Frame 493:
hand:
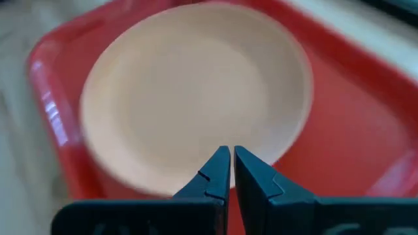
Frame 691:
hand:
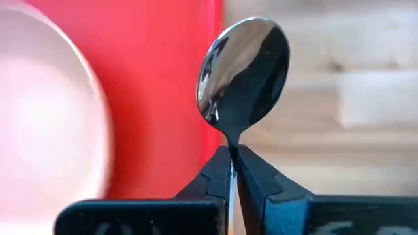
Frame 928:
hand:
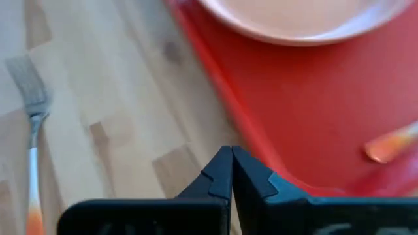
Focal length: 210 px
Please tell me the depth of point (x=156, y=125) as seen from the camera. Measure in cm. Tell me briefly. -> Maybe 21.9 cm.
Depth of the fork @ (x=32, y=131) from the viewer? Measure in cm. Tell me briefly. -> I'd say 22.5 cm.
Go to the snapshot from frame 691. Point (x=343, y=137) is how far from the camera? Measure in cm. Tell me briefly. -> About 17.5 cm.
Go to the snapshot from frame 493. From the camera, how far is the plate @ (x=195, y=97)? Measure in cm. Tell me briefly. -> Around 26.7 cm.
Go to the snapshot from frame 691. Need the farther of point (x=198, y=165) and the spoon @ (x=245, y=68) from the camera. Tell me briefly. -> Point (x=198, y=165) is the farther one.
